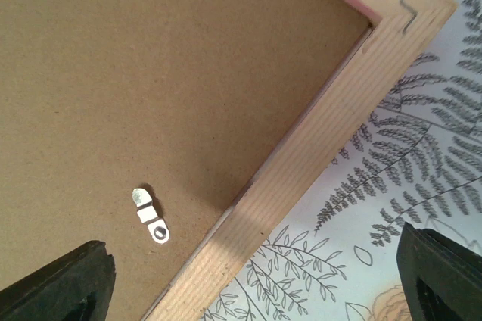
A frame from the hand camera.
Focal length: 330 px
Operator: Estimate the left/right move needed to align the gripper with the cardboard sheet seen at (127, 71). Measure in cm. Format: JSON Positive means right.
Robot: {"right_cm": -5.1}
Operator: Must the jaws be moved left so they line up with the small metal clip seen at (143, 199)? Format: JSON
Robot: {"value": true}
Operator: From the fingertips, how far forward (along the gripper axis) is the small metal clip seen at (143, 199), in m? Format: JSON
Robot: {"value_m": 0.037}
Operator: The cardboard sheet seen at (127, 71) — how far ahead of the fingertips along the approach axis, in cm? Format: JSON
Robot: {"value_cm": 5.4}
